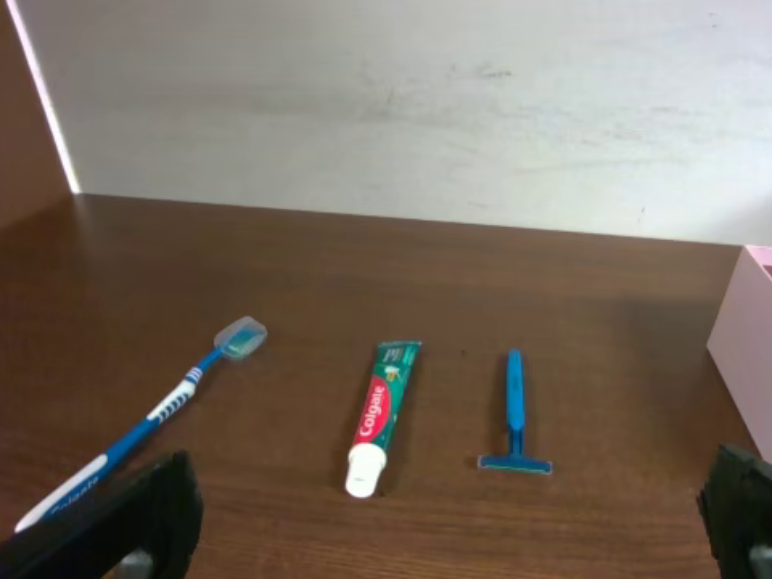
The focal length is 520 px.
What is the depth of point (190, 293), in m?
0.462
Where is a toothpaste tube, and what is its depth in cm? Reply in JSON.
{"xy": [396, 353], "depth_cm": 38.0}
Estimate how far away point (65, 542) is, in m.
0.063
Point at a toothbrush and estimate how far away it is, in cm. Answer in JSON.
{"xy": [242, 336], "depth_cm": 39.1}
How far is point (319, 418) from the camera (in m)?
0.338
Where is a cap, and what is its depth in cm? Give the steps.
Pixel: (367, 459)
Opposite edges: (362, 498), (369, 444)
Size in the image = √((369 − 362)² + (498 − 444)²) = 54 px
Real size ≈ 2.8 cm
Distance = focal length × real size / size in the image = 520 × 2.8 / 54 = 27.0 cm
